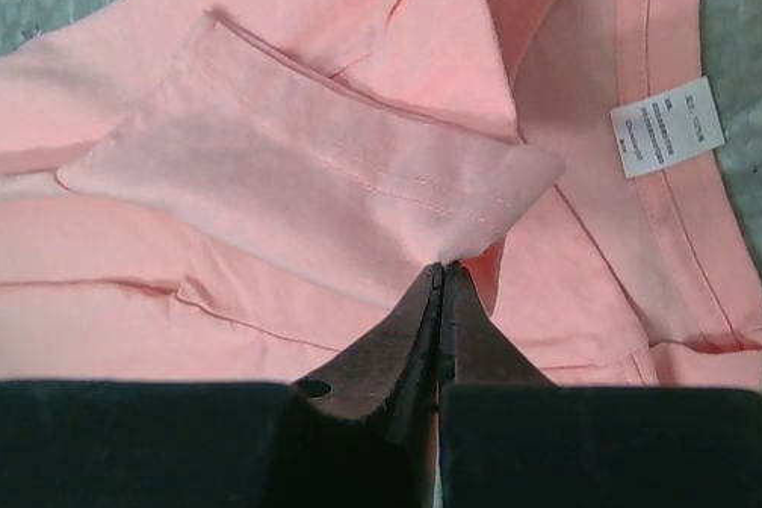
1. Pushing the care label located at [669, 127] from its right side in the image, would it travel toward the edge or the middle of the photo?
The middle
2. If the gripper is at the image centre, which way, right or left, must it move in the image to get away from the pink cloth located at [221, 165]?
Right
